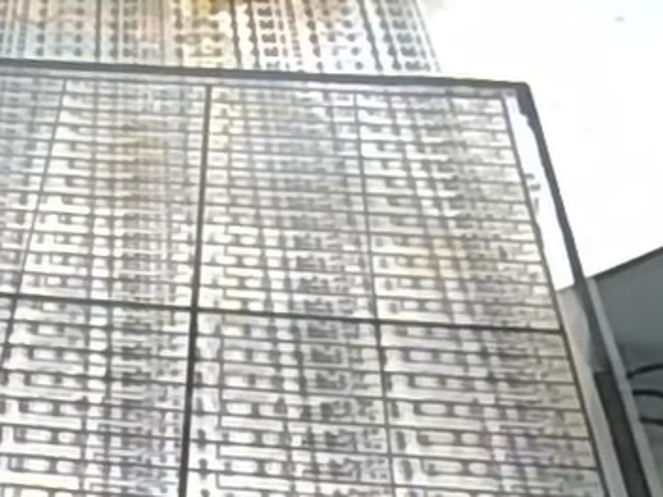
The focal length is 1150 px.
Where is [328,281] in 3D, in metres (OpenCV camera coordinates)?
(-0.002, 0.012, 0.411)

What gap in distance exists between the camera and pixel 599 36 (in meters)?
0.57

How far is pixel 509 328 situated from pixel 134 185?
146mm

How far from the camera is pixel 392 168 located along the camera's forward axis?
46.6cm

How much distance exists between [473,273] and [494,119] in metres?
0.10

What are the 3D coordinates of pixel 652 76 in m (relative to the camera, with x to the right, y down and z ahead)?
(0.138, -0.076, 0.549)

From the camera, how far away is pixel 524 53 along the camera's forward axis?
1.787 ft

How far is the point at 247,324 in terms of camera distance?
390 millimetres

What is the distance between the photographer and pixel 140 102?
478mm

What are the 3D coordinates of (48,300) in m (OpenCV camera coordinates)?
(-0.097, 0.018, 0.385)

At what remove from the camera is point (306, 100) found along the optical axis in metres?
0.49

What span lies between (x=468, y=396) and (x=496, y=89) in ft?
0.59

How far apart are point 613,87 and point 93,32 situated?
0.23 metres

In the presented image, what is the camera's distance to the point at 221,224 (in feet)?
1.40

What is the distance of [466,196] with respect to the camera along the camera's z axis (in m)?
0.46

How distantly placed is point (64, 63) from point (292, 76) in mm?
100

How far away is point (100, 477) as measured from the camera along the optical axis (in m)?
0.33
